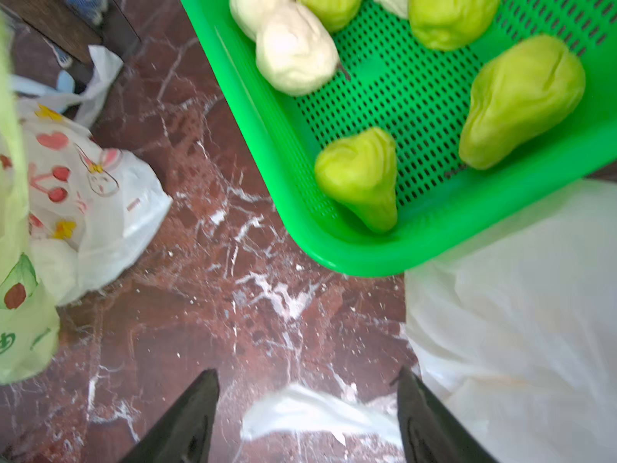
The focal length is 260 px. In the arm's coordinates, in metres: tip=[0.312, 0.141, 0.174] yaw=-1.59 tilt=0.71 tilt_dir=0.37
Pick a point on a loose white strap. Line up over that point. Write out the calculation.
Loose white strap: at (304, 412)
Going straight down, the gripper lands at: (359, 322)
Offset right in the image ≈ -0.055 m
Offset up in the image ≈ -0.083 m
Image right, in the arm's axes = (cos(yaw), sin(yaw)) = (cos(-1.59), sin(-1.59)) = (-0.019, -1.000)
Image up, in the arm's axes = (-sin(yaw), cos(yaw)) = (1.000, -0.019)
Move = offset right × image right + offset up × image up = -0.055 × (-0.019, -1.000) + (-0.083) × (1.000, -0.019) = (-0.082, 0.057) m
Target = tip + move = (0.312, 0.141) + (-0.082, 0.057) = (0.230, 0.198) m
Length of the move = √((-0.082)² + 0.057²) = 0.100 m
Lined up already (within 0.02 m)? 0.100 ≥ 0.02, so no
